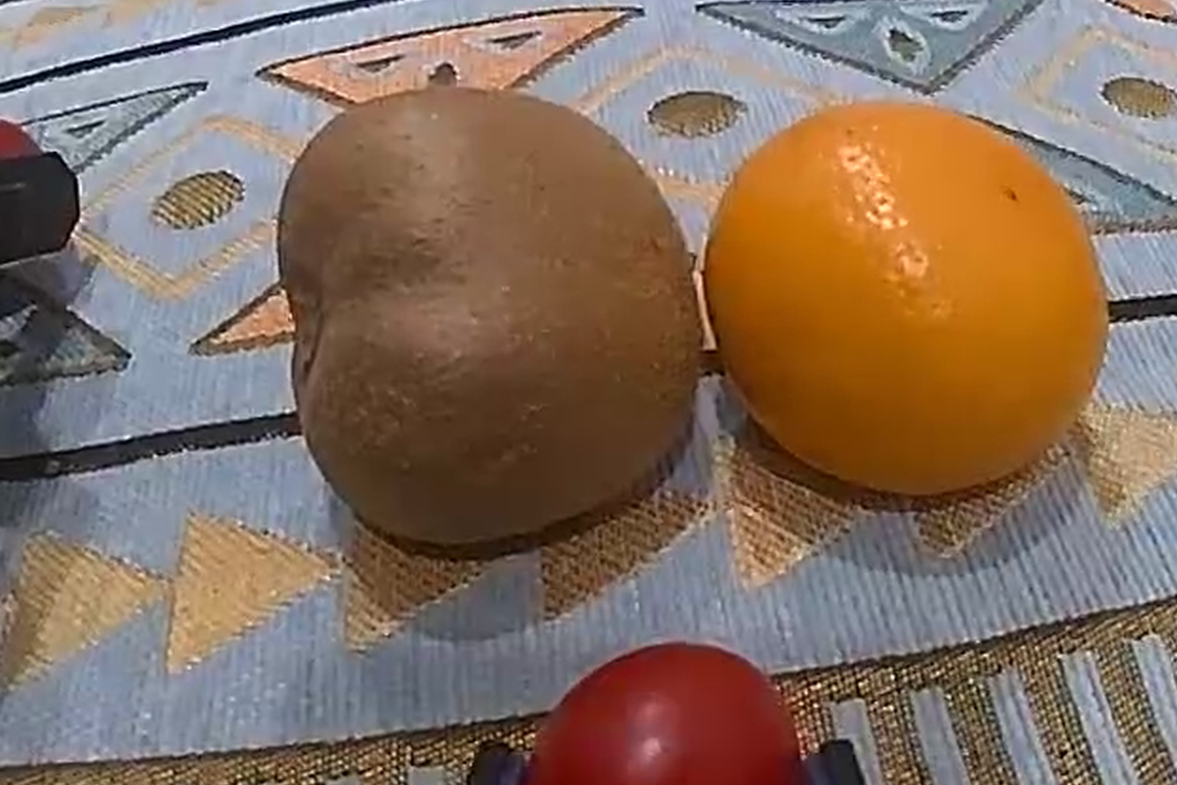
With the orange at (908, 300) as the goal, is the required motion of the brown kiwi at (488, 319) to the left or to the right in the image? Right
Does the orange at (908, 300) have a width below 3.6 cm? No
